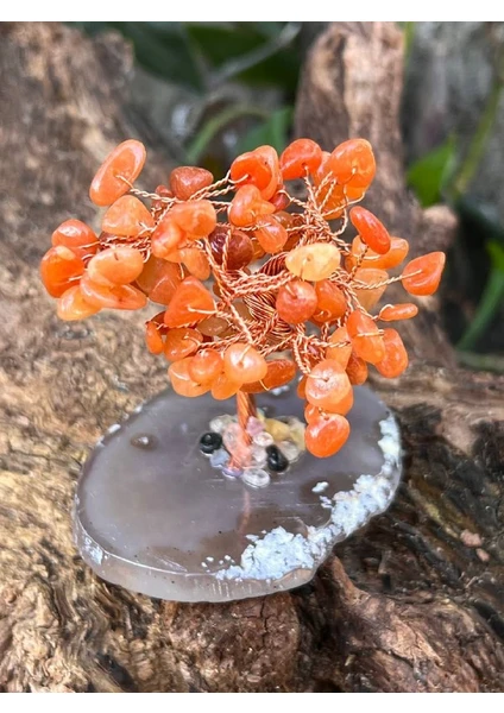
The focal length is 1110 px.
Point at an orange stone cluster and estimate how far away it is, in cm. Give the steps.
Pixel: (252, 275)
Edge pixels: (60, 228), (413, 314)
Size in pixels = sqrt((413 - 60)^2 + (314 - 228)^2) = 363 px
Actual size ≈ 6.8 cm
Distance from the camera = focal length * actual size / size in pixels = 1110 * 6.8 / 363 = 20.8 cm
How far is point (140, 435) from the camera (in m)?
0.24
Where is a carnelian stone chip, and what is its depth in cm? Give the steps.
Pixel: (118, 172)
Edge pixels: (95, 203), (139, 142)
Size in pixels = sqrt((139 - 95)^2 + (203 - 142)^2) = 75 px
Actual size ≈ 1.4 cm
Distance from the camera = focal length * actual size / size in pixels = 1110 * 1.4 / 75 = 20.7 cm
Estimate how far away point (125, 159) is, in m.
0.20
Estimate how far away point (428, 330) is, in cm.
30.6
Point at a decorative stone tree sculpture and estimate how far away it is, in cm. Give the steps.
Pixel: (241, 357)
Edge pixels: (216, 599), (263, 146)
Size in pixels = sqrt((263 - 216)^2 + (599 - 146)^2) = 455 px
Actual size ≈ 8.7 cm
Distance from the camera = focal length * actual size / size in pixels = 1110 * 8.7 / 455 = 21.2 cm
